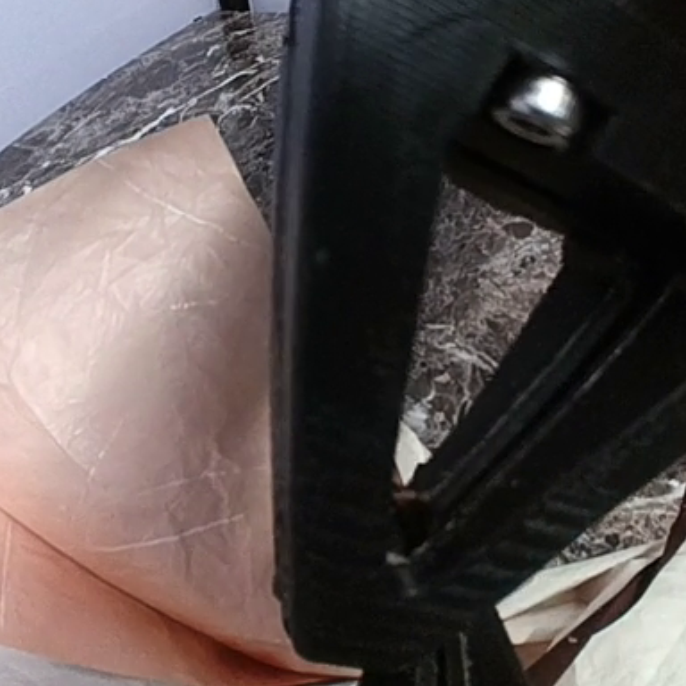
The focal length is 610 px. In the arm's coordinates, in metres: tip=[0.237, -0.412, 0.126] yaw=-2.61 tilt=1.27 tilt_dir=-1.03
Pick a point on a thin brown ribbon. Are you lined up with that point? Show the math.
Thin brown ribbon: at (556, 661)
Spot straight below the gripper: (442, 591)
Offset right in the image ≈ 0.027 m
Offset up in the image ≈ -0.002 m
Image right, in the arm's axes = (cos(yaw), sin(yaw)) = (cos(-2.61), sin(-2.61)) = (-0.862, -0.507)
Image up, in the arm's axes = (-sin(yaw), cos(yaw)) = (0.507, -0.862)
Move = offset right × image right + offset up × image up = 0.027 × (-0.862, -0.507) + (-0.002) × (0.507, -0.862) = (-0.024, -0.012) m
Goal = tip + move = (0.237, -0.412) + (-0.024, -0.012) = (0.213, -0.424) m
Distance to move = √((-0.024)² + (-0.012)²) = 0.027 m
Lined up (within 0.02 m)? 0.027 ≥ 0.02, so no
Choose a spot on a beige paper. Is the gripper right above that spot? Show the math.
Beige paper: at (72, 504)
Spot straight below the gripper: (442, 591)
Offset right in the image ≈ -0.081 m
Offset up in the image ≈ 0.018 m
Image right, in the arm's axes = (cos(yaw), sin(yaw)) = (cos(-2.61), sin(-2.61)) = (-0.862, -0.507)
Image up, in the arm's axes = (-sin(yaw), cos(yaw)) = (0.507, -0.862)
Move = offset right × image right + offset up × image up = -0.081 × (-0.862, -0.507) + 0.018 × (0.507, -0.862) = (0.079, 0.026) m
Goal = tip + move = (0.237, -0.412) + (0.079, 0.026) = (0.316, -0.386) m
Distance to move = √(0.079² + 0.026²) = 0.083 m
Lined up (within 0.02 m)? 0.083 ≥ 0.02, so no
